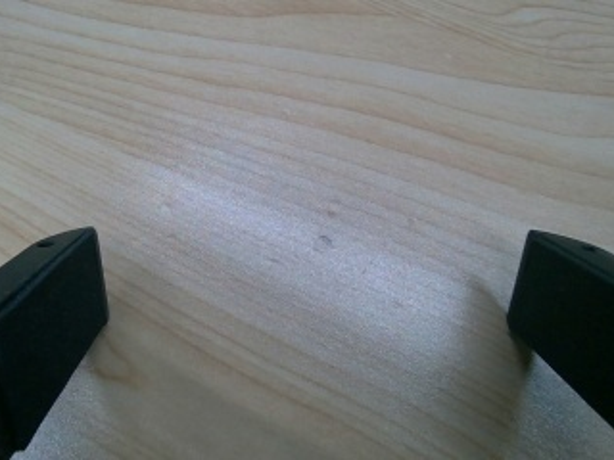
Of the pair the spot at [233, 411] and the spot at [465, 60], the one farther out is the spot at [465, 60].
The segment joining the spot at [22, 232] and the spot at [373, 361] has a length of 89 millimetres.
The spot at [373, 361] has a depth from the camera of 91 millimetres.
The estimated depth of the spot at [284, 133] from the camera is 114 millimetres.
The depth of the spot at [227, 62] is 124 millimetres.
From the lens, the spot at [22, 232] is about 97 millimetres away.
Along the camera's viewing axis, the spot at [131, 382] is 85 millimetres out.
